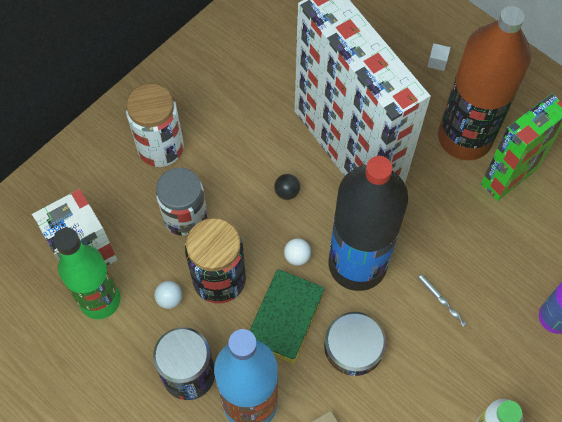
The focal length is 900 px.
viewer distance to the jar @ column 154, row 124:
1.28m
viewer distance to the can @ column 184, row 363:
1.16m
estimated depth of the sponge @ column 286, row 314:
1.27m
